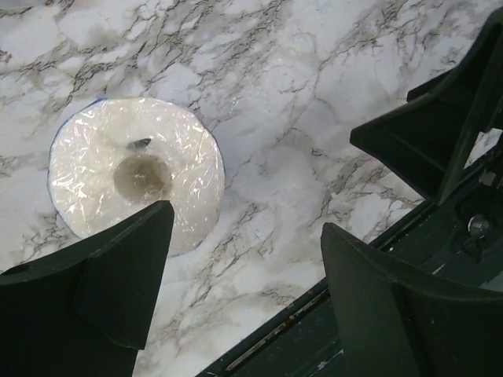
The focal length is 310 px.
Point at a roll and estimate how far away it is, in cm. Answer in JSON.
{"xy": [128, 153], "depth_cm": 19.6}
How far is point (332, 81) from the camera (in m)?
0.33
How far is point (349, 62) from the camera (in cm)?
33.1
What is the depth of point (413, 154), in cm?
19.1
